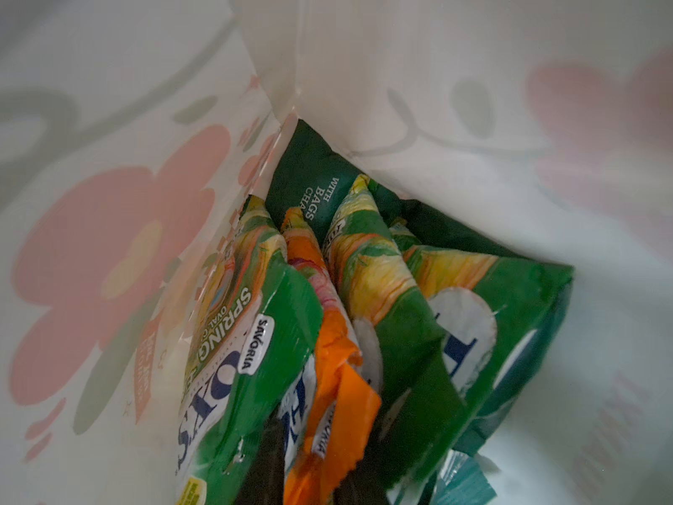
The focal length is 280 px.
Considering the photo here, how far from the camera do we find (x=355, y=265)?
15.2 centimetres

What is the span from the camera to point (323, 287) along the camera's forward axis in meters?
0.136

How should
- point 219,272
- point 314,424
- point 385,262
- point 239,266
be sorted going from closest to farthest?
point 314,424
point 385,262
point 239,266
point 219,272

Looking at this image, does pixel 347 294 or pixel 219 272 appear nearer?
pixel 347 294

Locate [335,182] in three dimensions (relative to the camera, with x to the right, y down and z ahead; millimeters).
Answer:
(-3, -45, 206)

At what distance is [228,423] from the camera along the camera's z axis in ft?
0.382

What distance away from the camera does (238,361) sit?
126 millimetres

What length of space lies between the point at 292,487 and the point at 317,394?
0.027 metres

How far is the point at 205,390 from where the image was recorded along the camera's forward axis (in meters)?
0.136

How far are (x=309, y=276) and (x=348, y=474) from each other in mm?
88

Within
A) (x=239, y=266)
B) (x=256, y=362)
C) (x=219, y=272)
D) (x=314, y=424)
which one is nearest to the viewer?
(x=314, y=424)

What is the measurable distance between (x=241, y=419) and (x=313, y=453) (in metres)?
0.041

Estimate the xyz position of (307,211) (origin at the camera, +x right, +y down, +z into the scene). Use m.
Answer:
(-0.023, -0.027, 0.211)

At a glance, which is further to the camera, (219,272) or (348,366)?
(219,272)

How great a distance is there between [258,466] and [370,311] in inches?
3.16

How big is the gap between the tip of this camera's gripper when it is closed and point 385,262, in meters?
0.080

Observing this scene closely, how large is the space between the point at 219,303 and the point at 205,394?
0.051 metres

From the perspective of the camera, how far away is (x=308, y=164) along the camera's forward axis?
0.207m

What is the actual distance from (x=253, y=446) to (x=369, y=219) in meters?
0.123

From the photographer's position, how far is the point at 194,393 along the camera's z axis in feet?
0.467

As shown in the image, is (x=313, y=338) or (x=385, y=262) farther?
(x=385, y=262)

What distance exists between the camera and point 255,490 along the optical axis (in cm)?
5.8

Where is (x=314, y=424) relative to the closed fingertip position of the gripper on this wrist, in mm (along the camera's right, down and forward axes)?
(3, 0, 5)

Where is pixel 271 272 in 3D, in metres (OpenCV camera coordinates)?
(-0.033, 0.010, 0.139)

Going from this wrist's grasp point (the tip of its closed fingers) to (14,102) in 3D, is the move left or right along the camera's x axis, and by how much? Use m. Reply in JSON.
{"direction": "left", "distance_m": 0.050}

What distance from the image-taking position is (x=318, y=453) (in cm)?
9.0
